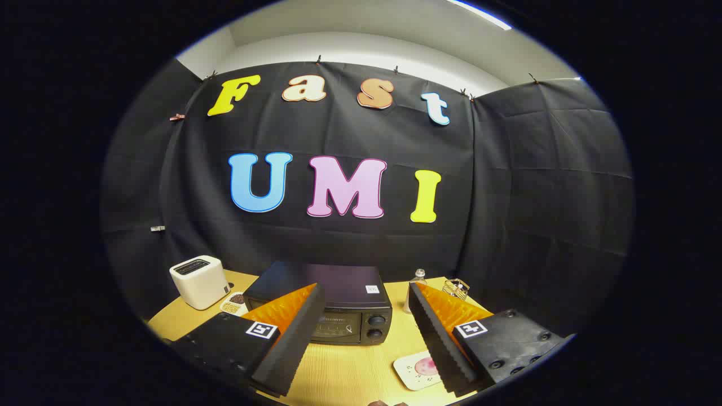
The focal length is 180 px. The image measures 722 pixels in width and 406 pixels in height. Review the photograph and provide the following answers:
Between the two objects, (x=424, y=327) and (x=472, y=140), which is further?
(x=472, y=140)

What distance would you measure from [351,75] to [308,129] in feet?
1.688

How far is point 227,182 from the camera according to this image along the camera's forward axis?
2.301 feet

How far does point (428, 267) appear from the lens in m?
0.978

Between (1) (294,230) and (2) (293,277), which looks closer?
(2) (293,277)

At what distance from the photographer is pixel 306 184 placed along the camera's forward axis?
2.627 ft

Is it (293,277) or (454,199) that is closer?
(293,277)

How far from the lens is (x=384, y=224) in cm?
89.6

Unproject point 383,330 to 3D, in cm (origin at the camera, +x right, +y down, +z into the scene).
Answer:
(4.0, 31.3, 33.4)

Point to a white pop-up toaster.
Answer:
[198, 281]

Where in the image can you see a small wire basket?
(455, 288)

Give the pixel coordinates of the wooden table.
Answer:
(349,366)

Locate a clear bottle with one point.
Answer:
(419, 279)

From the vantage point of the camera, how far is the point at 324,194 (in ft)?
2.699

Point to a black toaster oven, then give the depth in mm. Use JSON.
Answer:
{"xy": [329, 301], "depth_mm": 333}

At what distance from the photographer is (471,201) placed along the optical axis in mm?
1032

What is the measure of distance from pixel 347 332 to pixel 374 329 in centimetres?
6.3

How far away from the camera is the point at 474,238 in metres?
1.011

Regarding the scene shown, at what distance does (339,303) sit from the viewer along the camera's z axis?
0.330m

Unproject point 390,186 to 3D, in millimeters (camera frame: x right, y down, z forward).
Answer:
(119, -136, 895)

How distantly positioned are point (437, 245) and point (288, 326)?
3.360 feet

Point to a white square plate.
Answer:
[416,370]

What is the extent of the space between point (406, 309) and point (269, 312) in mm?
596
